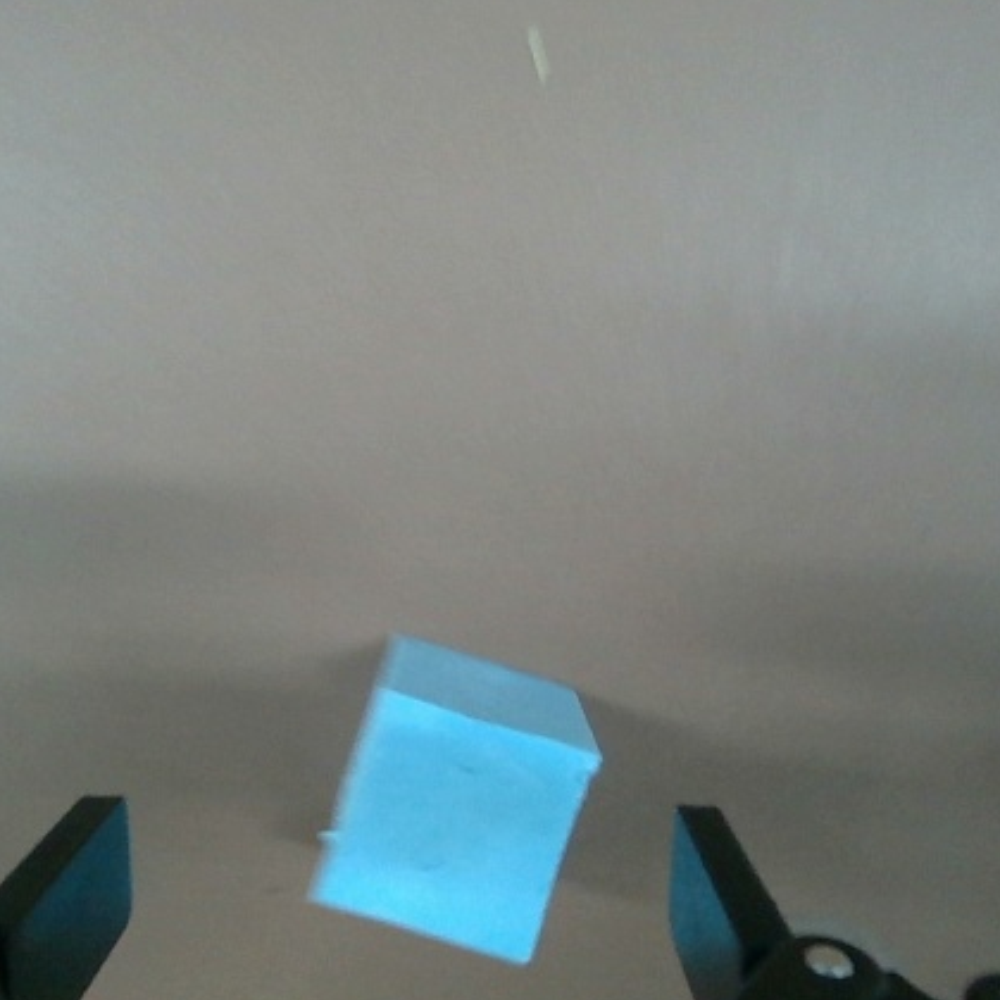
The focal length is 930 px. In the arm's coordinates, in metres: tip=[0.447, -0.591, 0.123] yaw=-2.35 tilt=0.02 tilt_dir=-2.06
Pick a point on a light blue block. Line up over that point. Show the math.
Light blue block: at (477, 760)
Spot straight below the gripper: (415, 734)
Error right in the picture ≈ 0.016 m
Error up in the picture ≈ -0.006 m
Picture right, in the arm's axes = (cos(yaw), sin(yaw)) = (cos(-2.35), sin(-2.35)) = (-0.703, -0.711)
Picture up, in the arm's axes = (-sin(yaw), cos(yaw)) = (0.711, -0.703)
Move = error right × picture right + error up × picture up = 0.016 × (-0.703, -0.711) + (-0.006) × (0.711, -0.703) = (-0.016, -0.007) m
Goal = tip + move = (0.447, -0.591) + (-0.016, -0.007) = (0.431, -0.598) m
Length of the move = √((-0.016)² + (-0.007)²) = 0.017 m
Lined up to begin with (within 0.02 m)? 0.017 < 0.02, so yes
